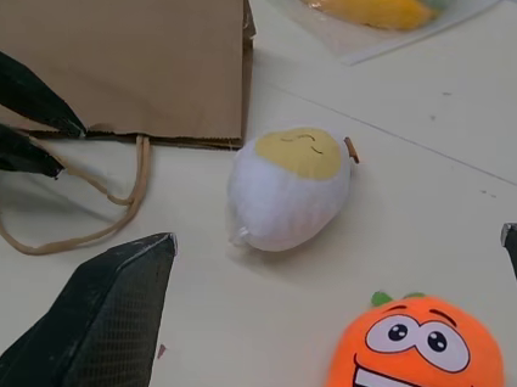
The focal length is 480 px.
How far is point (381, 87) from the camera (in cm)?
41.0
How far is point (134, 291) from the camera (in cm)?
7.9
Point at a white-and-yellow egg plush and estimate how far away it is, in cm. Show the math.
Location: (290, 181)
Opposite edges: (229, 189), (348, 189)
Span in pixels = 348 - 229 = 119 px
Real span ≈ 6.4 cm
Distance = focal length * real span / span in pixels = 480 * 6.4 / 119 = 25.8 cm
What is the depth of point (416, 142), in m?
0.361
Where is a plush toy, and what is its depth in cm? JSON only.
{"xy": [416, 376], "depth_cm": 16.6}
